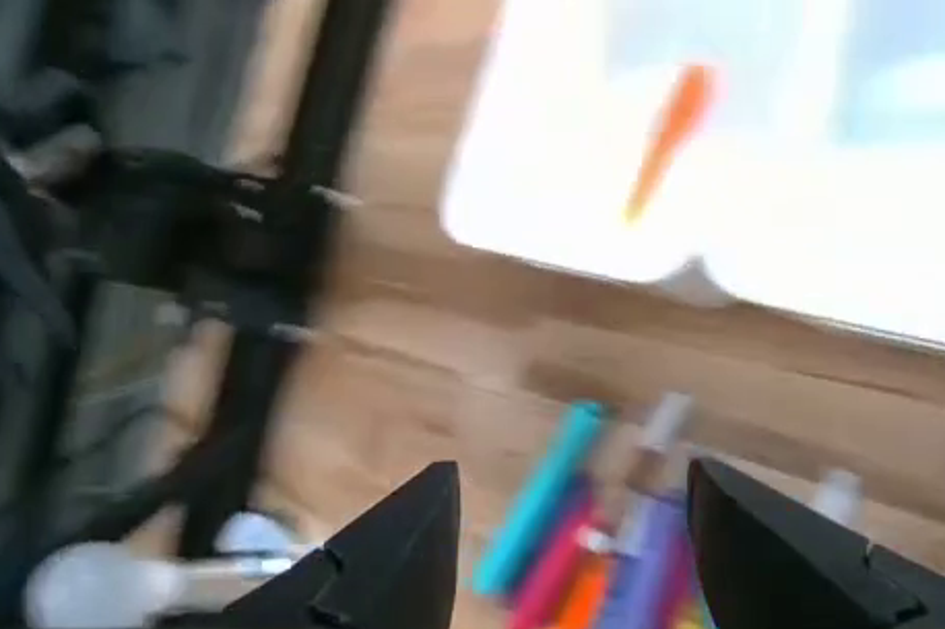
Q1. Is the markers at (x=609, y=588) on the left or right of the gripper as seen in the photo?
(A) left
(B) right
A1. B

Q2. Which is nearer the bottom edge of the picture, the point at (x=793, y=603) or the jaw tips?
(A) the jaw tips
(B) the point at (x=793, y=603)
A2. B

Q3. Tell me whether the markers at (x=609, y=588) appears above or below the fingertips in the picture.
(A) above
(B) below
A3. B

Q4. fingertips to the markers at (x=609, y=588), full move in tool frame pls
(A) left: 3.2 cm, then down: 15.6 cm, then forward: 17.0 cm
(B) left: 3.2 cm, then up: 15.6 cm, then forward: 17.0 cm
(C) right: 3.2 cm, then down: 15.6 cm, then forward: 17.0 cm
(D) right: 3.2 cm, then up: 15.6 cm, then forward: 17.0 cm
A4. C

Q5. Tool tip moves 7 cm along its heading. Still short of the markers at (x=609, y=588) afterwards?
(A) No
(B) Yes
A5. B

